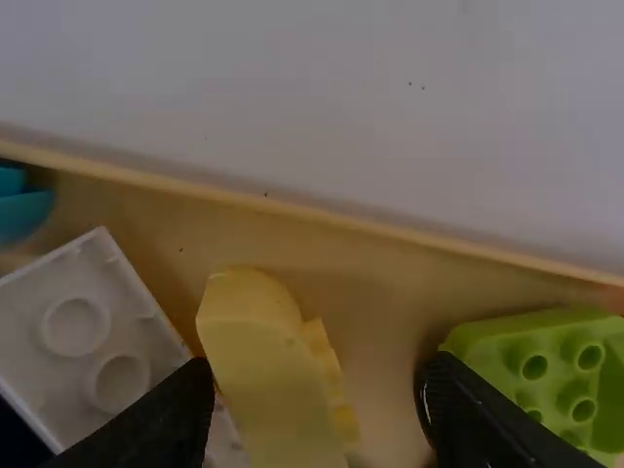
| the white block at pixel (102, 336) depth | 8.8 cm |
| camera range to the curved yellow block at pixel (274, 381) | 8.1 cm |
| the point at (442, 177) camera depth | 10.8 cm |
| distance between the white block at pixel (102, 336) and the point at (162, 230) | 2.9 cm |
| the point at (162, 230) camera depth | 9.8 cm |
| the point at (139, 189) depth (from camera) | 9.5 cm |
